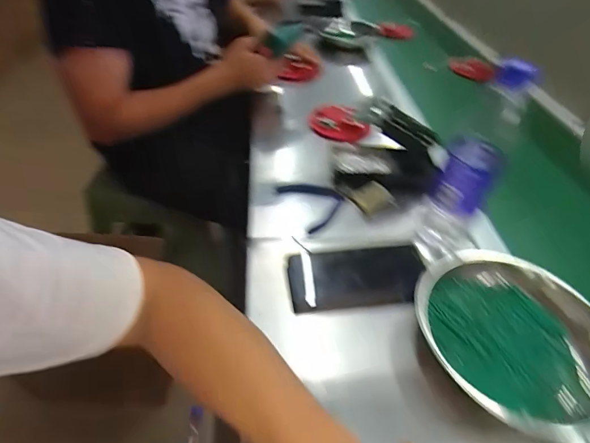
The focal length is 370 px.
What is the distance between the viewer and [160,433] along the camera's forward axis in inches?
40.90

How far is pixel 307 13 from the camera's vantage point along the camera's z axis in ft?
4.678

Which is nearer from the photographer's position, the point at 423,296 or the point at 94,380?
the point at 423,296

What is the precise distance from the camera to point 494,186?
1.415 ft

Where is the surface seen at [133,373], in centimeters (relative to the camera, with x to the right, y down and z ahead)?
(-45.4, 42.6, 104.6)

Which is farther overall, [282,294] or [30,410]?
[30,410]

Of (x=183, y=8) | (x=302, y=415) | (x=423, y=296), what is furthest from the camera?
(x=183, y=8)

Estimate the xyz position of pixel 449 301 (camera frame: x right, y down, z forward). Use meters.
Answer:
(0.165, 0.085, 0.395)

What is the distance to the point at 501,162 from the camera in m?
0.409

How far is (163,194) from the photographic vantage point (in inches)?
40.69

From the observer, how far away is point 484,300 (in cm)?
40.4

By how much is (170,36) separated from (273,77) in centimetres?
23.6

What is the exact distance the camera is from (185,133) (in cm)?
88.9

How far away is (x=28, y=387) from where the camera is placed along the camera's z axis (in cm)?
97.7

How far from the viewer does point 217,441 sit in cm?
103.1

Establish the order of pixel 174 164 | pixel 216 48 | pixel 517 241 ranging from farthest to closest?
pixel 174 164 → pixel 216 48 → pixel 517 241

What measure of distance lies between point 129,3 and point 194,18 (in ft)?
0.450

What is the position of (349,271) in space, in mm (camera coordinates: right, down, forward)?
(63, 59, 435)

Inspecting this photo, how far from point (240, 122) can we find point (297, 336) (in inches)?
22.70

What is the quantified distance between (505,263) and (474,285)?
1.85 inches

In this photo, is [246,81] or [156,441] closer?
[246,81]

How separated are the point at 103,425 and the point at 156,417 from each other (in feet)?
0.452

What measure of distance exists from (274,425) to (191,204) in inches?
31.92
